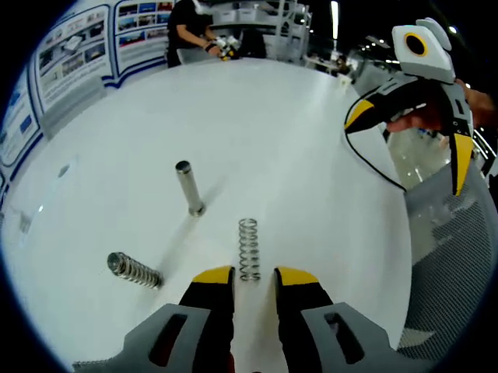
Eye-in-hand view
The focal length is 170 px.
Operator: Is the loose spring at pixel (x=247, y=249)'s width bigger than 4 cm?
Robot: No.
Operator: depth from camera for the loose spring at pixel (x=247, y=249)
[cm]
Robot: 13 cm.
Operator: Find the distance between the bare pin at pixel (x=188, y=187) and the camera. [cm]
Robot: 12 cm.
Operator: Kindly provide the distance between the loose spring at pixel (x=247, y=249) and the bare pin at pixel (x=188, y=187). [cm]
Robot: 7 cm.
